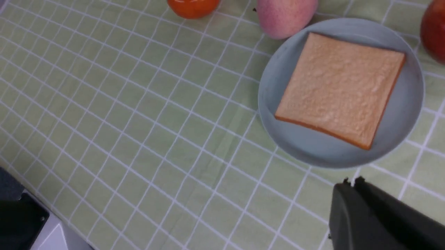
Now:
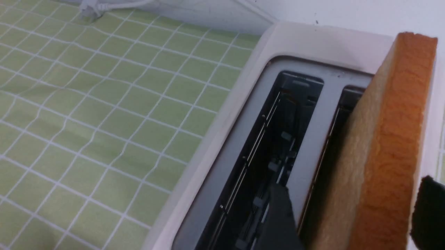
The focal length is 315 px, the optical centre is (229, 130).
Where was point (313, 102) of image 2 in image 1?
out of view
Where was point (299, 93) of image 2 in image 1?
out of view
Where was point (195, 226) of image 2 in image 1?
out of view
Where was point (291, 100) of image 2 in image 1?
out of view
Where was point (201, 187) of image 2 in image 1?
out of view
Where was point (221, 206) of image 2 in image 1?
out of view
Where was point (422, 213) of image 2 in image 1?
on the gripper
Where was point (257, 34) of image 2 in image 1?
out of view
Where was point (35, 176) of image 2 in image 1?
out of view
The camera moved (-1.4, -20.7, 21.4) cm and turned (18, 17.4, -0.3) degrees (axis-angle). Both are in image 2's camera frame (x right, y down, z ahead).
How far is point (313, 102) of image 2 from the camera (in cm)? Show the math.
Same point in image 1: out of view, so can't triangulate
Depth ~ 21.7 cm
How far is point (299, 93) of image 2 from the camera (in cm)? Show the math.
Same point in image 1: out of view, so can't triangulate
Depth ~ 22.2 cm
